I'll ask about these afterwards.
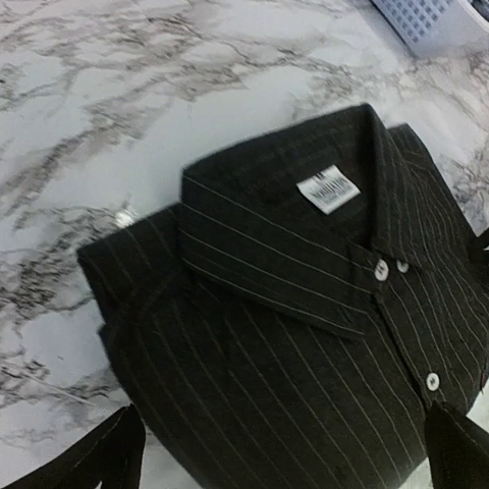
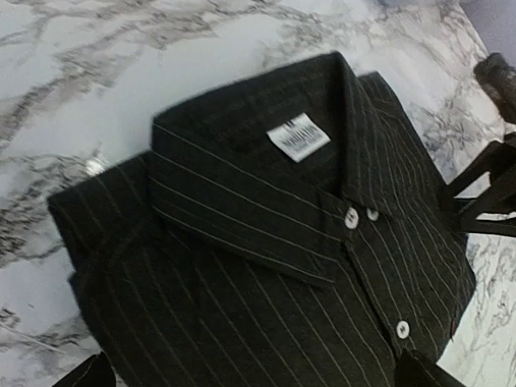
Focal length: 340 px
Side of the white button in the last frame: right.
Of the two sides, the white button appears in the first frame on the right.
